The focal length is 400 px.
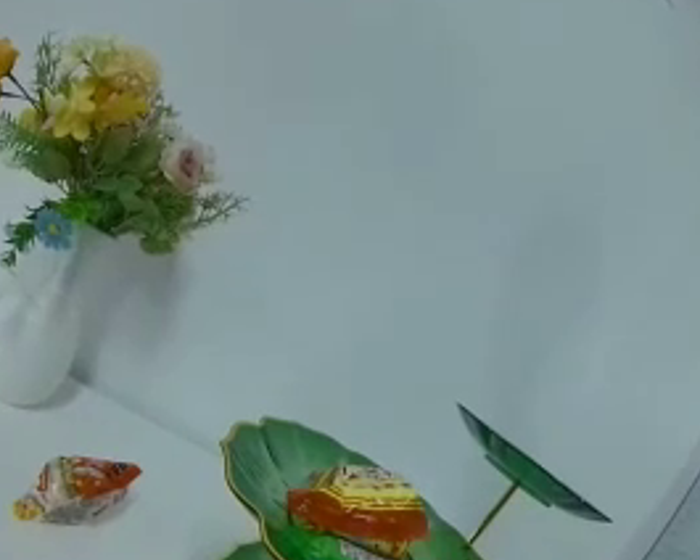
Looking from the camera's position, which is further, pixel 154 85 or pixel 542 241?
pixel 542 241

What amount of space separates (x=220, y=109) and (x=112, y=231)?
24.2 cm

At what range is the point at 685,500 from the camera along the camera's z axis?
0.444 m

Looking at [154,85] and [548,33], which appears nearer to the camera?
[154,85]

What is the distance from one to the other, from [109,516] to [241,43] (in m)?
0.586

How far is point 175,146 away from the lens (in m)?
0.369

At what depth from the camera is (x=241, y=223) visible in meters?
0.559

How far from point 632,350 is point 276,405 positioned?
57.3 centimetres

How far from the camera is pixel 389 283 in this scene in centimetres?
57.5

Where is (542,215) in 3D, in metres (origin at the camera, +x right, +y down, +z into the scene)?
(0.288, -0.109, 0.574)

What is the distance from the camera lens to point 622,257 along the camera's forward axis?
560mm

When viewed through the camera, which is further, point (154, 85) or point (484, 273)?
point (484, 273)

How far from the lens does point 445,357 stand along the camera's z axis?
0.568 meters

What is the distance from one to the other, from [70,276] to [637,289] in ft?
2.504

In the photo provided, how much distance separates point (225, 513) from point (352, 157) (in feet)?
1.629

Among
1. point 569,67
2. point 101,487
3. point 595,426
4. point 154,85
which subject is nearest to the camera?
point 101,487

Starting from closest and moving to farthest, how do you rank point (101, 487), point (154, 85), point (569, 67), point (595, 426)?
point (101, 487), point (154, 85), point (595, 426), point (569, 67)

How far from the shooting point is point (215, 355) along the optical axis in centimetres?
55.7

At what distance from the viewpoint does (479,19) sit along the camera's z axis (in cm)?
60.3

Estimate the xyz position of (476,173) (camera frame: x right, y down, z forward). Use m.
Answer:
(0.183, -0.166, 0.585)

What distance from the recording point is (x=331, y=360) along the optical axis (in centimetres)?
56.7

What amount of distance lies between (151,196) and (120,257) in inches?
7.71

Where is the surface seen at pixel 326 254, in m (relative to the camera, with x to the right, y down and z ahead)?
(-0.033, -0.035, 0.575)
